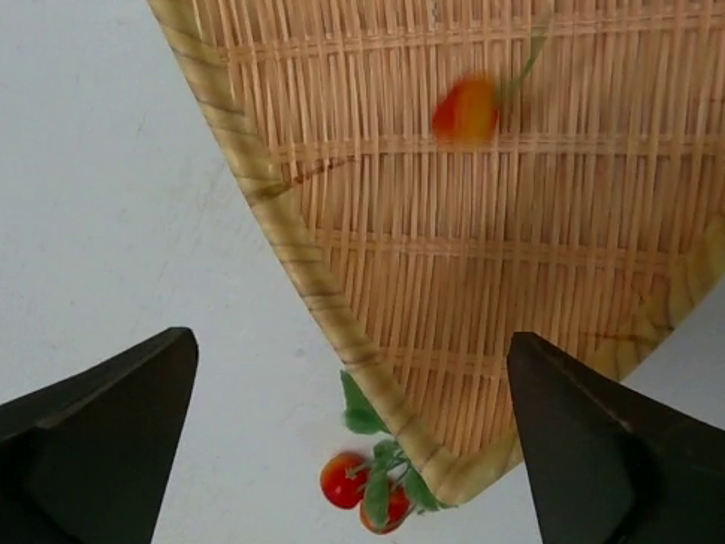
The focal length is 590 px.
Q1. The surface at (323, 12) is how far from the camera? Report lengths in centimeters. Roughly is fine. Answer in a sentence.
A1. The distance between the lens and the surface at (323, 12) is 21 cm.

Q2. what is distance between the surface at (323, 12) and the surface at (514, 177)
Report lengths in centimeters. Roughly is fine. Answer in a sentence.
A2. As the crow flies, the surface at (323, 12) to the surface at (514, 177) is 9 cm.

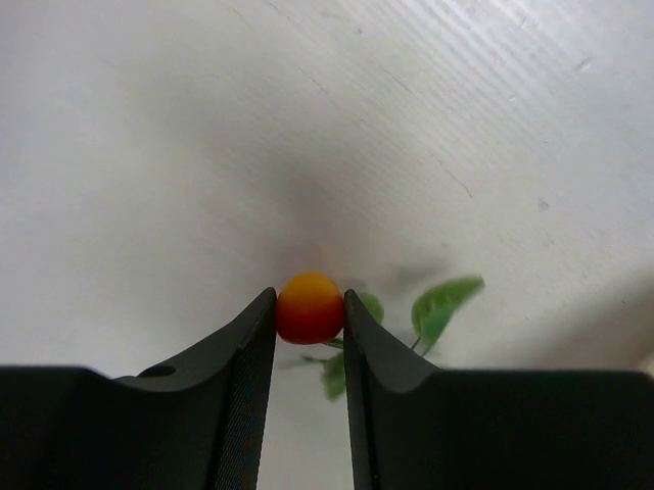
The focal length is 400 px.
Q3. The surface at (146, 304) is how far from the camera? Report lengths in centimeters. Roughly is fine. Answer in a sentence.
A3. The distance between the lens and the surface at (146, 304) is 23 cm.

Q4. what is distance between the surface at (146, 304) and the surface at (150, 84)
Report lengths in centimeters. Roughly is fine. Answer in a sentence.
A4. As the crow flies, the surface at (146, 304) to the surface at (150, 84) is 12 cm.

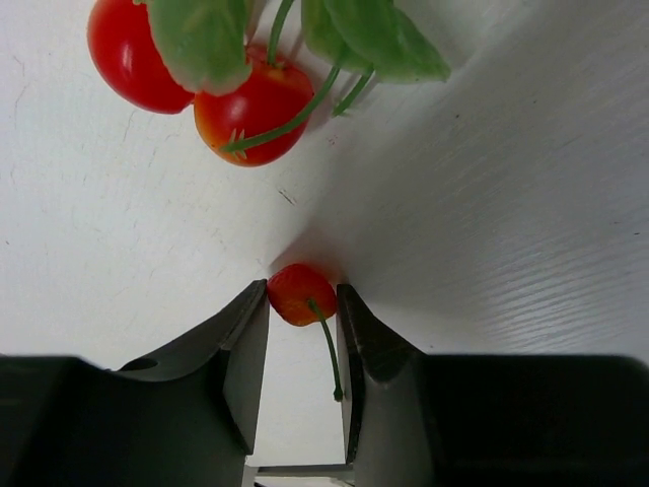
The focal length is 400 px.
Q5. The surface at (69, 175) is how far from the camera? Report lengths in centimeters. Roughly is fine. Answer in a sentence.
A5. The distance between the lens and the surface at (69, 175) is 14 cm.

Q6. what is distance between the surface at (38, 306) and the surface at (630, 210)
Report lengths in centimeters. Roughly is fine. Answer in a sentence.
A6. As the crow flies, the surface at (38, 306) to the surface at (630, 210) is 32 cm.

